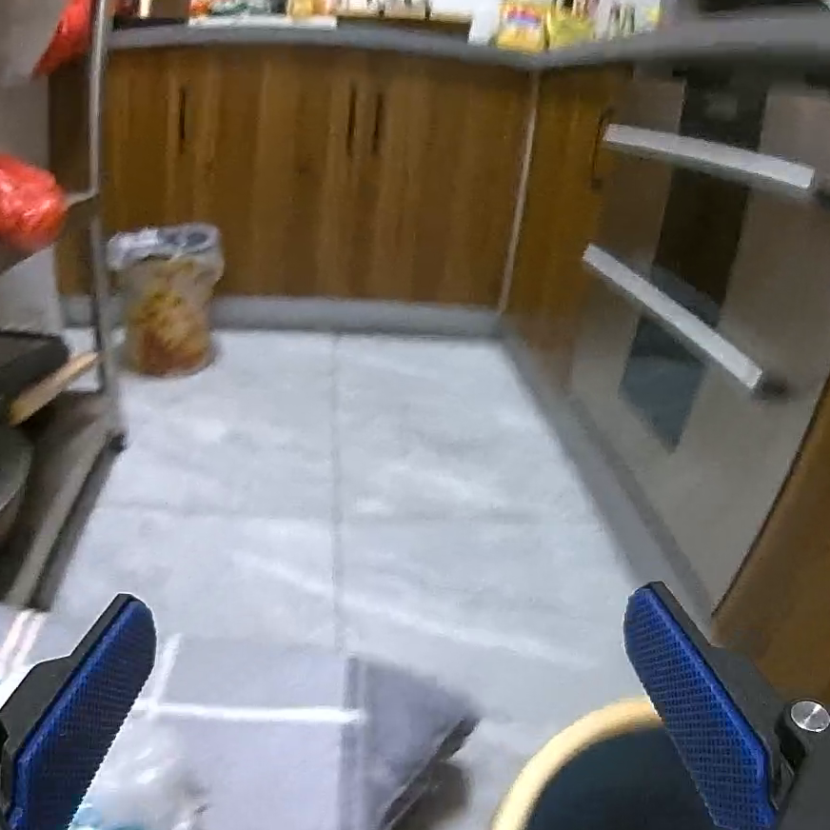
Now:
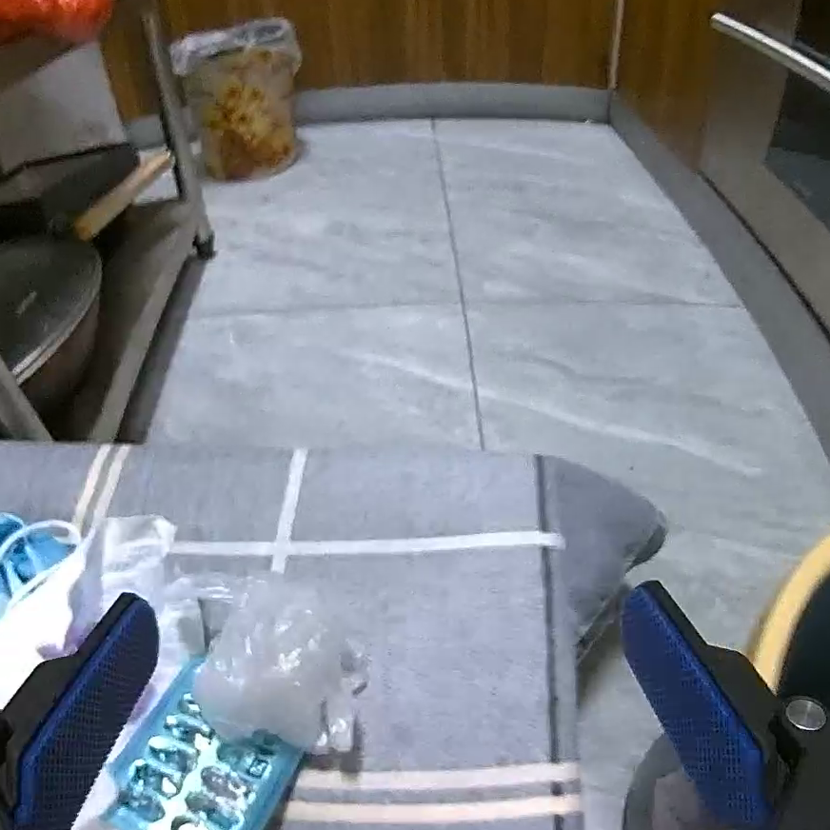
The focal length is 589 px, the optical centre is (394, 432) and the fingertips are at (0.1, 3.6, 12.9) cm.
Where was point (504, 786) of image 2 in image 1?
out of view
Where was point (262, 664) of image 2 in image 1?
[131, 775]
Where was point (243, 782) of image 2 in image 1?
out of view
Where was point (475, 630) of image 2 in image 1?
[289, 776]
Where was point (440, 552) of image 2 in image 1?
[269, 720]
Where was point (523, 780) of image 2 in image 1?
out of view
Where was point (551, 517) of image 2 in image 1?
[359, 700]
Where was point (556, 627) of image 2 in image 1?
[354, 780]
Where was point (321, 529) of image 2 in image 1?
[185, 695]
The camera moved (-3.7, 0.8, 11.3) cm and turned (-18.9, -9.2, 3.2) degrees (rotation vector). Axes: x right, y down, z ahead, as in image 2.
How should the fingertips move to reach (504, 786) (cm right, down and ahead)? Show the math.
Match in image 1: out of view, so can't triangulate
Depth by eye: about 21.1 cm
Right of the camera: about 4.6 cm
Down from the camera: about 14.8 cm
From the fingertips = (right, down, depth) - fingertips = (4.6, 14.8, 21.1) - (0.1, 3.6, 12.9) = (4.5, 11.2, 8.2) cm
Between the fingers? no
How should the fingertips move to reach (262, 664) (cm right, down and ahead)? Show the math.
Match in image 1: (131, 775)
Lens distortion: too large to triangulate
Depth by eye: about 20.2 cm
Right of the camera: about -4.9 cm
Down from the camera: about 8.6 cm
From the fingertips = (right, down, depth) - fingertips = (-4.9, 8.6, 20.2) - (0.1, 3.6, 12.9) = (-5.0, 5.0, 7.3) cm
Between the fingers? no
